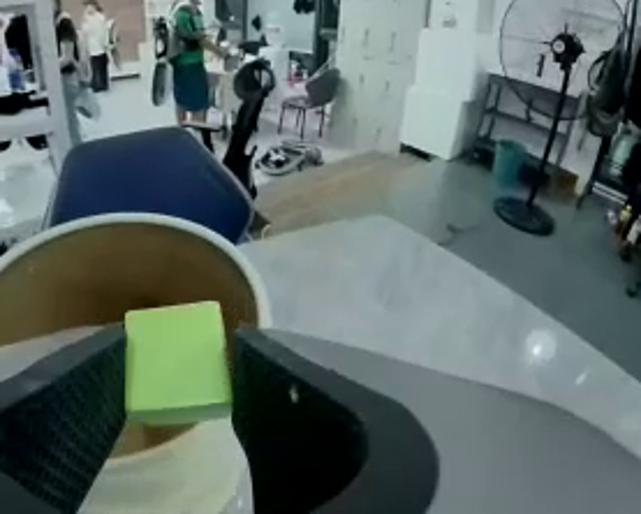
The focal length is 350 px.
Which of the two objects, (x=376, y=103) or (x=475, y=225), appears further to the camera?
(x=376, y=103)

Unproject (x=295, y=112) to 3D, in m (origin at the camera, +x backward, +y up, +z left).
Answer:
(-4.055, 1.718, 0.235)

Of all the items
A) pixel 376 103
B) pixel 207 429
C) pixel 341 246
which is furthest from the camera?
pixel 376 103

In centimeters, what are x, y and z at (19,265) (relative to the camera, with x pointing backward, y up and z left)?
(-17.7, -1.7, 19.1)

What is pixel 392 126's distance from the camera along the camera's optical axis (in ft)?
10.585

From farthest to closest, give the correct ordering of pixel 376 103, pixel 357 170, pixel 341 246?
pixel 376 103 → pixel 357 170 → pixel 341 246

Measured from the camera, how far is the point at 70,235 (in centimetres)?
20.8

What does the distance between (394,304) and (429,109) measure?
9.252 feet

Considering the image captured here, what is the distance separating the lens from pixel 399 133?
3.209 metres

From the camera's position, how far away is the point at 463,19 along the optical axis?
8.098ft

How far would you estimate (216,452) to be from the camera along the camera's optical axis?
0.150 meters

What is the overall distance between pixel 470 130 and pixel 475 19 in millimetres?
889

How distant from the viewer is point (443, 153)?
297.2cm

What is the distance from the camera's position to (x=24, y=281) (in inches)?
7.29

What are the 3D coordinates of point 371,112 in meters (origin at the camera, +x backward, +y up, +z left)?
(-3.316, 1.344, -0.546)

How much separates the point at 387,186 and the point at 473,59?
117.8cm

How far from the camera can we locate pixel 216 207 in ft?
2.409

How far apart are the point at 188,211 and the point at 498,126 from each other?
3.067 meters

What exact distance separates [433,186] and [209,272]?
2490 mm

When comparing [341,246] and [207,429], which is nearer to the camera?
[207,429]

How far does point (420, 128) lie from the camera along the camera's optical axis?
9.870 feet

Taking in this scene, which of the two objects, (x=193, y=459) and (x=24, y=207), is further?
(x=24, y=207)

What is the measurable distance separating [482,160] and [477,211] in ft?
3.194
